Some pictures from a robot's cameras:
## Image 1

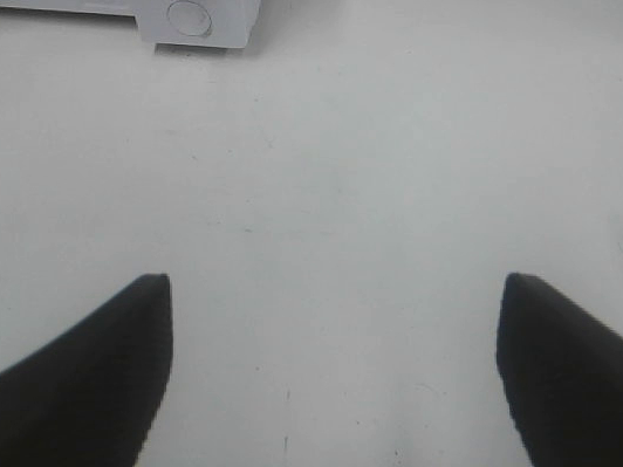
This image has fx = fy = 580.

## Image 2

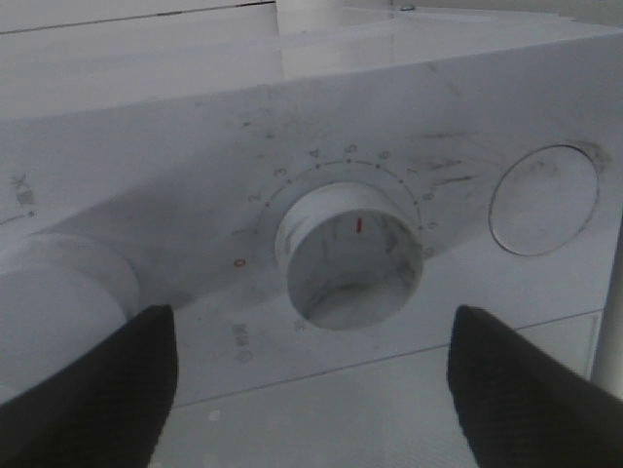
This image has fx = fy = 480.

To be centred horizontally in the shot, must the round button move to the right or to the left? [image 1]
right

